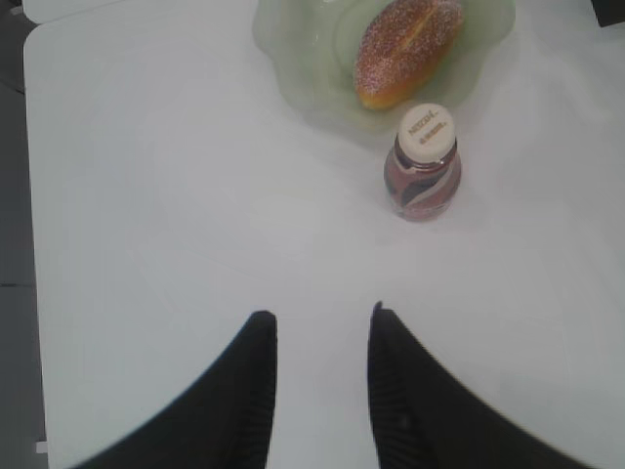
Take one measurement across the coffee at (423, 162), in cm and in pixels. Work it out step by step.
Physical size ~ 5.0 cm
Opposite edges: (385, 162), (460, 162)
Size in pixels = 460 - 385 = 75 px
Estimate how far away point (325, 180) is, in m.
0.448
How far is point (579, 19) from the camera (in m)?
0.427
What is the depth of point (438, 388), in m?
0.083
